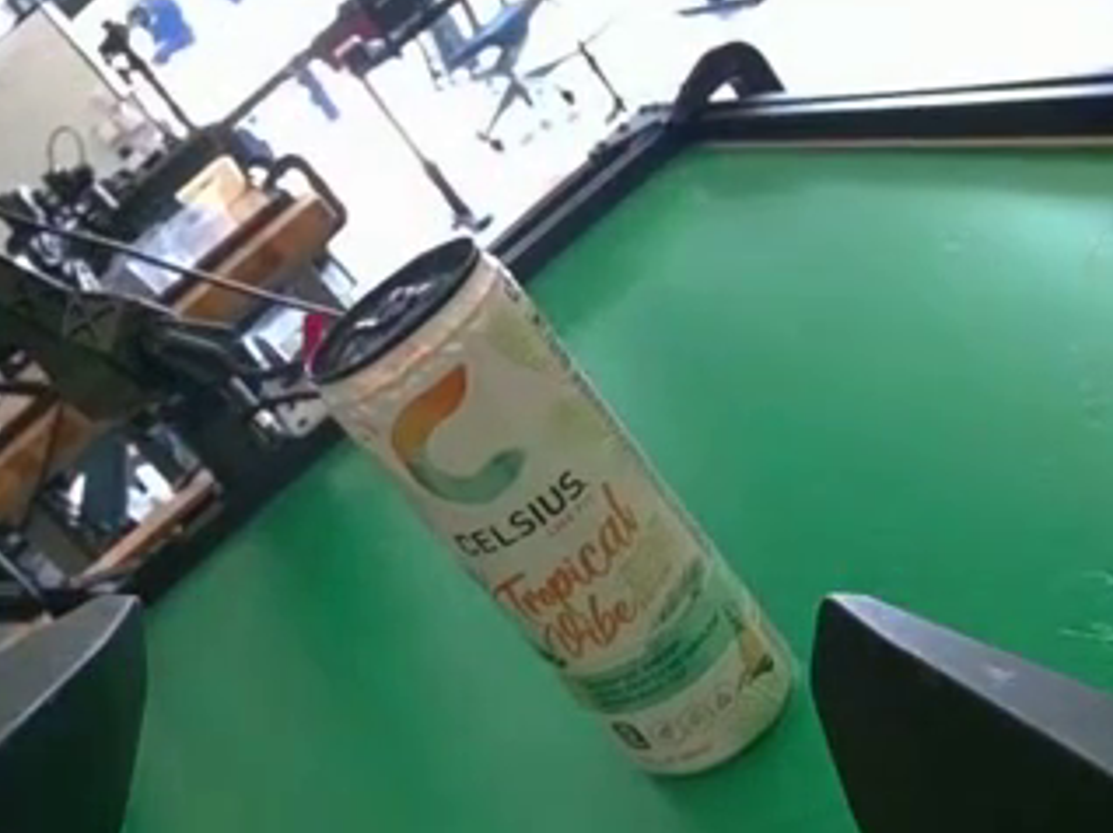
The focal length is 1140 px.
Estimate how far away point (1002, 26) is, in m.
2.63
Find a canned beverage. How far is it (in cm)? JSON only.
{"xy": [456, 393], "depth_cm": 27.0}
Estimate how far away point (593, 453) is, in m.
0.29
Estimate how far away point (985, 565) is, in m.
0.32
